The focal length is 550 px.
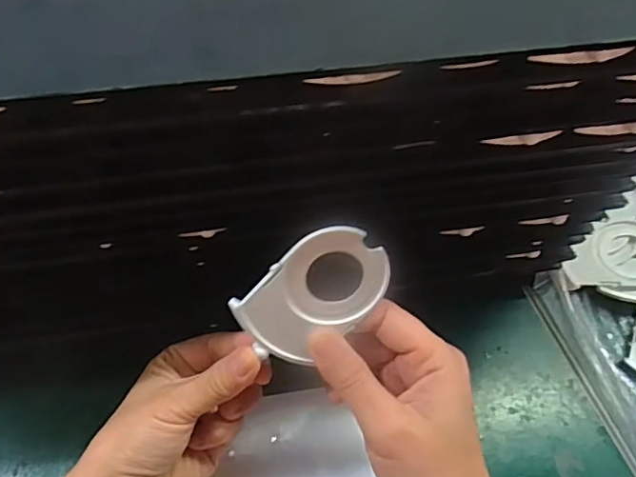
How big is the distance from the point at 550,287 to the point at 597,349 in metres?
0.053

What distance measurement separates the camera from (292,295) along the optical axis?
0.910 ft

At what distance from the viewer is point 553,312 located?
17.57 inches

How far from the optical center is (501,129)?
0.306 m

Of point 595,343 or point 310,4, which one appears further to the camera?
point 595,343

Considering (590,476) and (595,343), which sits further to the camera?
(595,343)

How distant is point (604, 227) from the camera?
0.476 m

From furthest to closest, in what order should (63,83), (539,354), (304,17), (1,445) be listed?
(539,354) → (1,445) → (304,17) → (63,83)

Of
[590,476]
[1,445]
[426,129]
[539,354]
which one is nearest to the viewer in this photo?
[426,129]

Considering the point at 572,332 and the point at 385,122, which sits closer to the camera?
the point at 385,122

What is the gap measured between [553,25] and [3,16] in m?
0.259

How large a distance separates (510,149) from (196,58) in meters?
0.182

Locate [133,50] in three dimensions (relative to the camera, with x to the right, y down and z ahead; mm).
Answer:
(-80, -81, 224)

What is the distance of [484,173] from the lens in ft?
1.095

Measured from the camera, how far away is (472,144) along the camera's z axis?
306mm

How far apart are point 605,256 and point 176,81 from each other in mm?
383

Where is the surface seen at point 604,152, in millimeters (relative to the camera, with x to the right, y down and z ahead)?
(161, -50, 341)

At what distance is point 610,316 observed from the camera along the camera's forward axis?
1.487ft

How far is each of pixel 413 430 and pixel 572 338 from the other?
0.721ft

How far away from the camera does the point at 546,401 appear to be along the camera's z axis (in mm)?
409

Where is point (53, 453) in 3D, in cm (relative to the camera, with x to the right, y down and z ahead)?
(-17.1, 13.8, 33.7)

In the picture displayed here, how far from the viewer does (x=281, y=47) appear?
0.235m

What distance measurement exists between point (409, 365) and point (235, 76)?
0.169 meters
